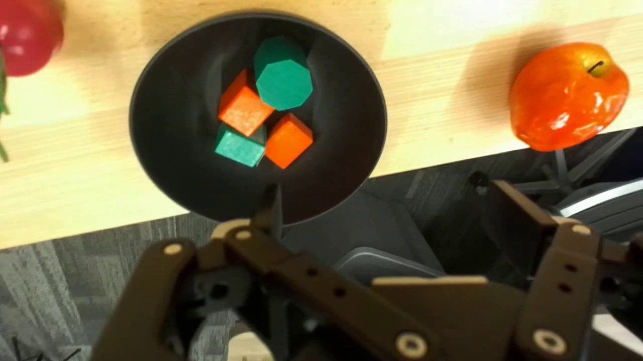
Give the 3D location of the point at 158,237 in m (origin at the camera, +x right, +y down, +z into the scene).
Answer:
(-0.733, 0.249, 1.645)

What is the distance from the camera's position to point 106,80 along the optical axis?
0.274m

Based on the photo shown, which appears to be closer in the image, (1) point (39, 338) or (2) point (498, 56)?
(2) point (498, 56)

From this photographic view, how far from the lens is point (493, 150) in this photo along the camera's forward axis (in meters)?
0.378

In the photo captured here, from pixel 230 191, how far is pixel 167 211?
3.89 inches

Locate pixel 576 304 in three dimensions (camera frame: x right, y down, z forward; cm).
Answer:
(5.3, 2.6, 7.7)

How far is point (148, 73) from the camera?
21.3 cm

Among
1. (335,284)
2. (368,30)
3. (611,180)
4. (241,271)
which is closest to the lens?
(335,284)

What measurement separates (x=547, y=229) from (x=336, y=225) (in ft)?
4.101

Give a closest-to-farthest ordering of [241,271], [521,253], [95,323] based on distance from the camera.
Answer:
[241,271]
[521,253]
[95,323]

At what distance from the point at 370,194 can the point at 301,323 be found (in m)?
1.555

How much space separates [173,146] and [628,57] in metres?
0.396

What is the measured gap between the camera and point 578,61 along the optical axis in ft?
0.889

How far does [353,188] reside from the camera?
29.1cm

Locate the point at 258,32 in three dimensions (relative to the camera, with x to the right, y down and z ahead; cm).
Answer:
(-4.6, -10.6, 26.1)

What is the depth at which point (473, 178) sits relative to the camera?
1669 millimetres

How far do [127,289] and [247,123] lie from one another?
0.643ft

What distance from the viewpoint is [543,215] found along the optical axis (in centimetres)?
12.9

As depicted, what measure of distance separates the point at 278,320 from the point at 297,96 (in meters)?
0.189

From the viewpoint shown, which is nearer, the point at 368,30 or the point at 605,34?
the point at 368,30

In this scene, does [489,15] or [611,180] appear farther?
[611,180]

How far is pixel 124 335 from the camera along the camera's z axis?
7.5cm

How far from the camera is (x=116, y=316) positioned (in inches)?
3.14
